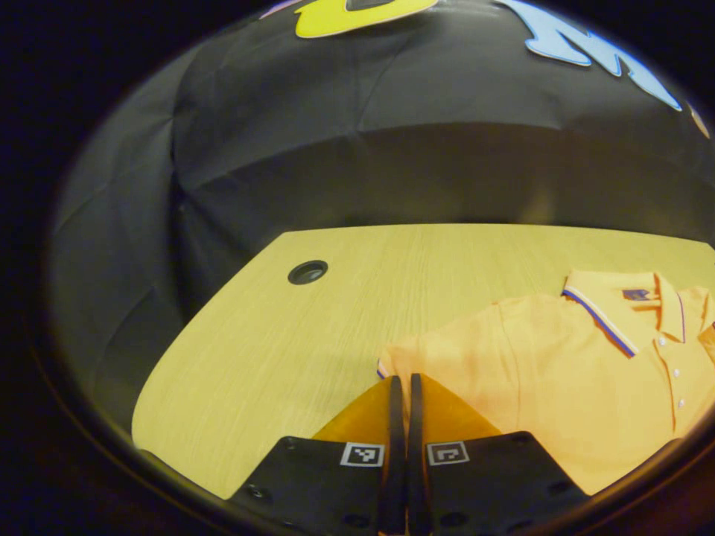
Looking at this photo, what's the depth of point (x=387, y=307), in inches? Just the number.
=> 8.7
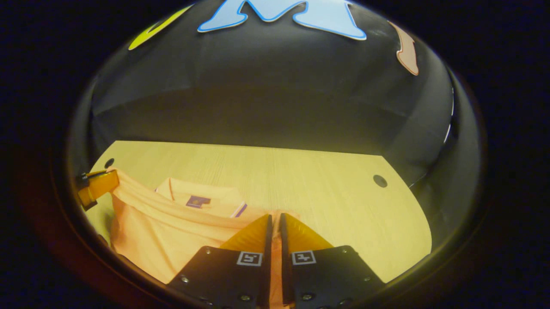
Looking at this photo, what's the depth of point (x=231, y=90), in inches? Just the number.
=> 9.4
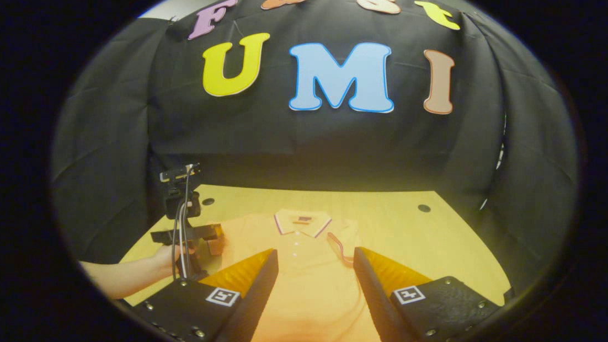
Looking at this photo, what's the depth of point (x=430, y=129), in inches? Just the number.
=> 20.8
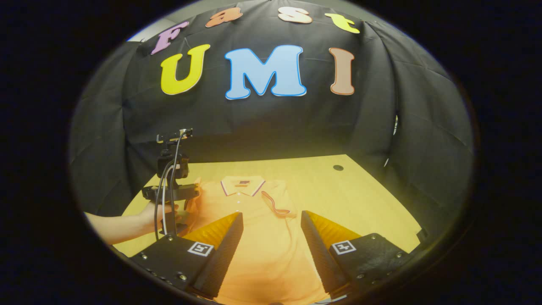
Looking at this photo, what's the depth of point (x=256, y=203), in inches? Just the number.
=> 16.3
